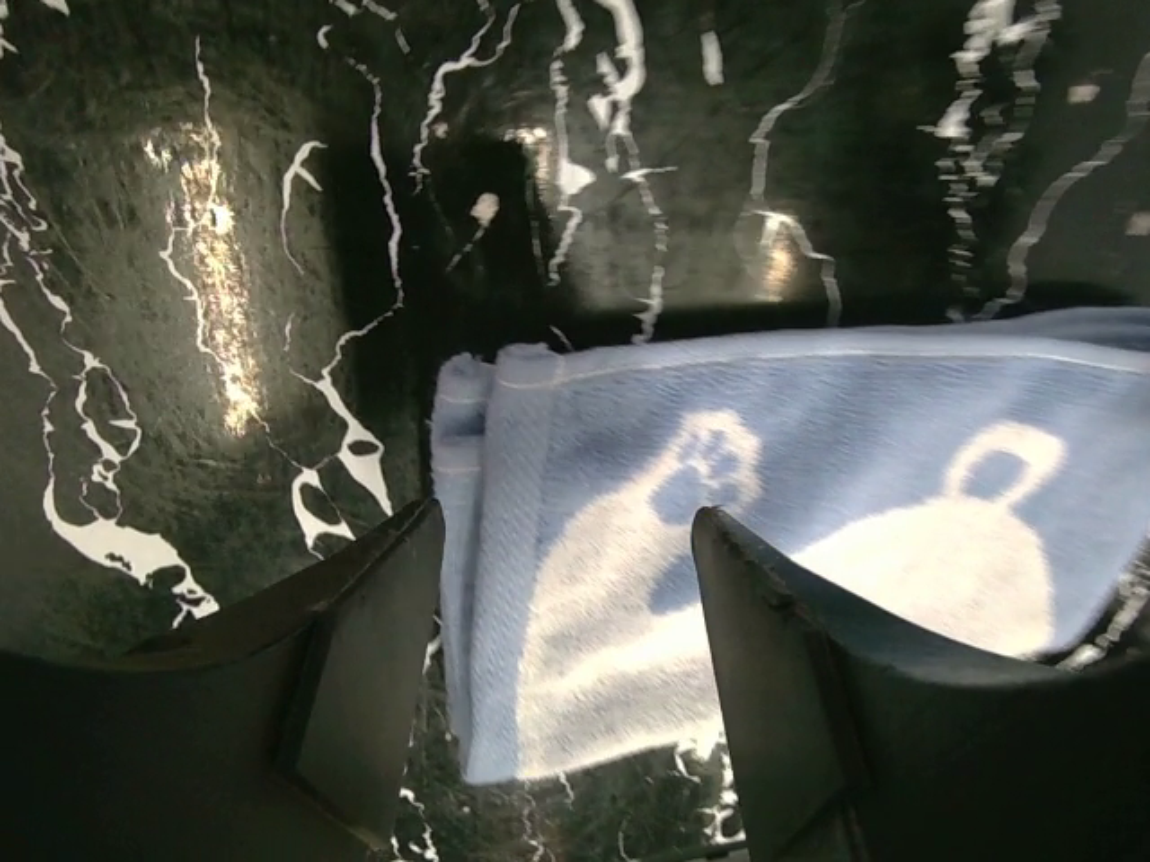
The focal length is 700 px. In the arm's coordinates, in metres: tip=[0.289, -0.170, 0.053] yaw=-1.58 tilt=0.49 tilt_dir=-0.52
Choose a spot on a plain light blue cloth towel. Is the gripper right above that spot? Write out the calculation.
Plain light blue cloth towel: pixel (956, 471)
Going straight down, the gripper lands at: (547, 482)
Offset right in the image ≈ 0.124 m
Offset up in the image ≈ -0.013 m
Image right, in the arm's axes = (cos(yaw), sin(yaw)) = (cos(-1.58), sin(-1.58)) = (-0.009, -1.000)
Image up, in the arm's axes = (-sin(yaw), cos(yaw)) = (1.000, -0.009)
Move = offset right · image right + offset up · image up = 0.124 · (-0.009, -1.000) + (-0.013) · (1.000, -0.009) = (-0.014, -0.124) m
Goal = tip + move = (0.289, -0.170) + (-0.014, -0.124) = (0.275, -0.294) m
Distance to move = √((-0.014)² + (-0.124)²) = 0.125 m
Lined up (within 0.02 m)? 0.125 ≥ 0.02, so no
